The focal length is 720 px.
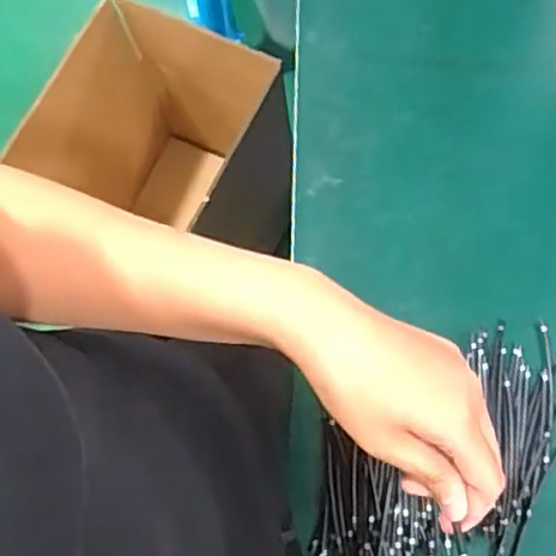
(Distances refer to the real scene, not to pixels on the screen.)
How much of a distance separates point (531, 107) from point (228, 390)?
1.505 ft

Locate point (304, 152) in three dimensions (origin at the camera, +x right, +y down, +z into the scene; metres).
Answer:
(0.030, -0.127, 0.754)

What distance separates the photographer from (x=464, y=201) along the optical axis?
0.712 meters

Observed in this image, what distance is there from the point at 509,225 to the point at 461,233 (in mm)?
48

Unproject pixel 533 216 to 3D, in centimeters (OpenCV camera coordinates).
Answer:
(25.5, -6.1, 70.1)

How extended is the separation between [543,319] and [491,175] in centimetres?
15.6

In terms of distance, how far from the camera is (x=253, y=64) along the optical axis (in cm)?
116.1

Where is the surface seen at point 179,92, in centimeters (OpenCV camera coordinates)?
(-17.6, -33.7, 139.3)

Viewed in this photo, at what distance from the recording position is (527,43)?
77.0 centimetres

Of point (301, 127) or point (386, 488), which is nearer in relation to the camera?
point (386, 488)

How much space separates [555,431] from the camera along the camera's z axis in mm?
629

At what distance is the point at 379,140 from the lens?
2.438 feet

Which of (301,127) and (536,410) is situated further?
(301,127)

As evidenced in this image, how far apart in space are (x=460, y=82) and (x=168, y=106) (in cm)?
82.4

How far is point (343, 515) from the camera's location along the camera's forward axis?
612mm

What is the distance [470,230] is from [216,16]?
88.0 centimetres

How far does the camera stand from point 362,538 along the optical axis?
23.35 inches

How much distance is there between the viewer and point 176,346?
48.7cm

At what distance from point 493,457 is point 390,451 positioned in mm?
52

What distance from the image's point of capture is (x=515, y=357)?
2.149ft
